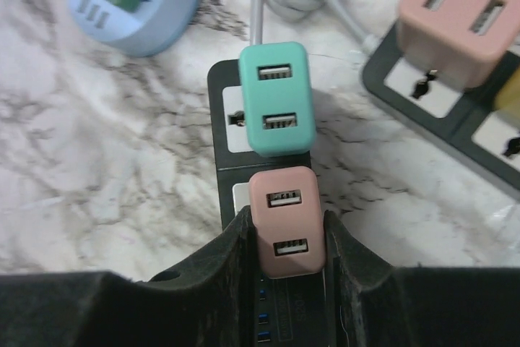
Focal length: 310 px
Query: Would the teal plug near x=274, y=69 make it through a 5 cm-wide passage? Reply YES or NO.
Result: YES
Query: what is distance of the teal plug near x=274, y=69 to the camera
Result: That's 11.6 cm.
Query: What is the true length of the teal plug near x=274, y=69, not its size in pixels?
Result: Estimated 4.1 cm.
